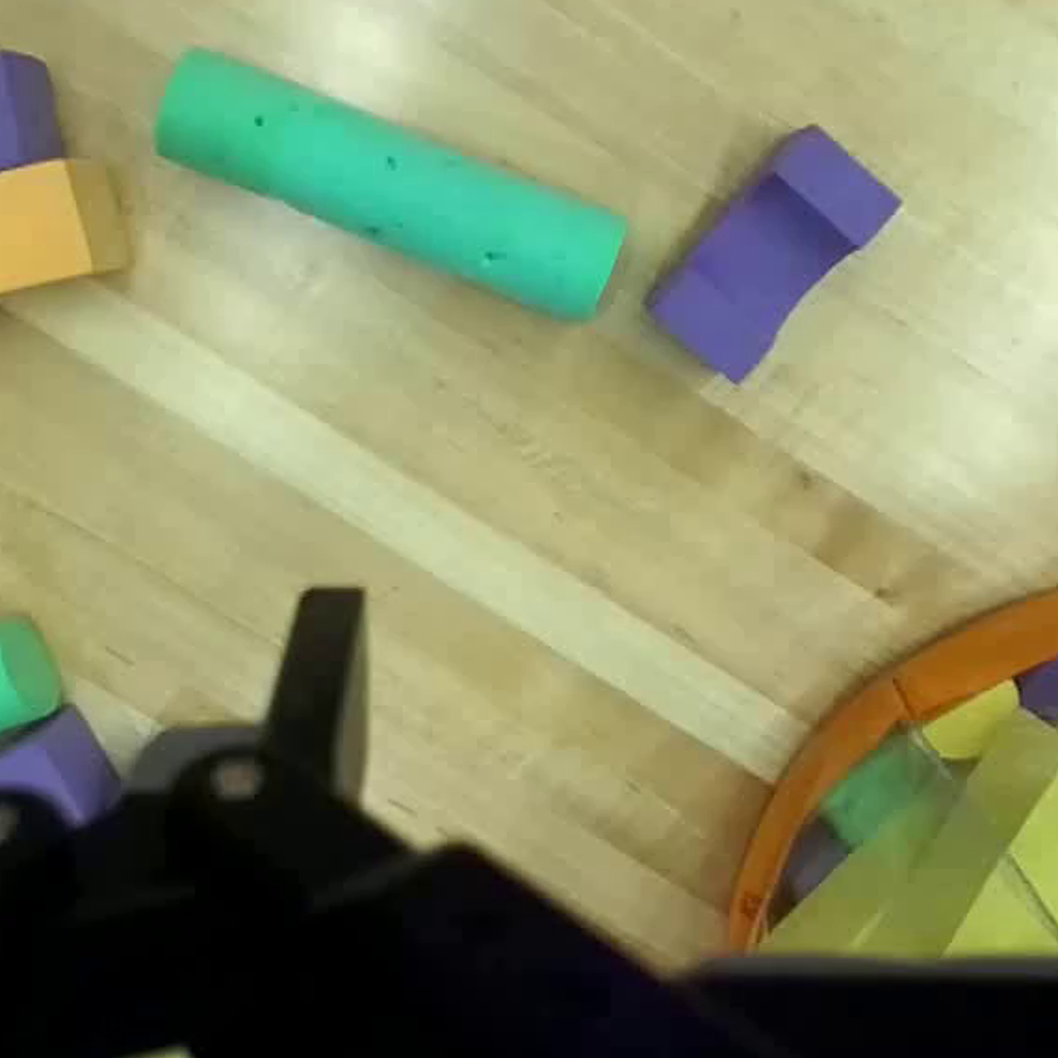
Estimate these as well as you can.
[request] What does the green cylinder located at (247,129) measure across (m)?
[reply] 0.037 meters.
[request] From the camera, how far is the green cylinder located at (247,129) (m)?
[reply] 0.442 meters.
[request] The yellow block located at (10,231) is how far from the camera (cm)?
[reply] 44.8 centimeters.
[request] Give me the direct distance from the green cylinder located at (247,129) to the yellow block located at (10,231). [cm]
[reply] 8.5 centimeters.
